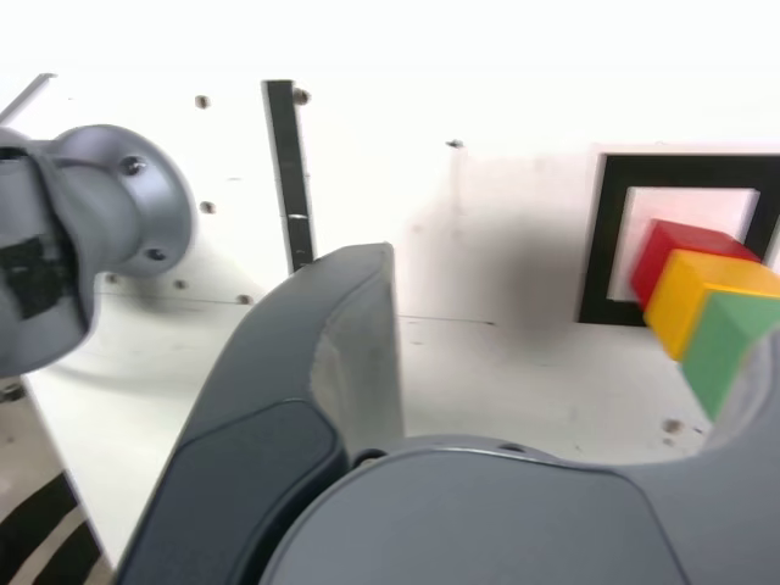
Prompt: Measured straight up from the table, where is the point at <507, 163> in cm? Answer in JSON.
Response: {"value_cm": 0.0}

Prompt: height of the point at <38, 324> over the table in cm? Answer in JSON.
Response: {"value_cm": 11.3}

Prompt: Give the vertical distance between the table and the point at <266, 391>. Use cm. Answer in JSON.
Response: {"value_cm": 22.3}

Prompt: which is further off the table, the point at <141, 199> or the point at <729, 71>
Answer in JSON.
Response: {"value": "point at <141, 199>"}

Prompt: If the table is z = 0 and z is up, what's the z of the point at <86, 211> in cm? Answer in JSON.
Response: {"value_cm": 6.1}

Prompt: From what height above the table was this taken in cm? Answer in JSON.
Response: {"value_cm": 28.0}

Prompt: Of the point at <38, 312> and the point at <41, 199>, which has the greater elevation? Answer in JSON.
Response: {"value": "point at <38, 312>"}

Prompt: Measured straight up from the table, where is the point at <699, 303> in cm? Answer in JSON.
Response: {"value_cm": 7.8}

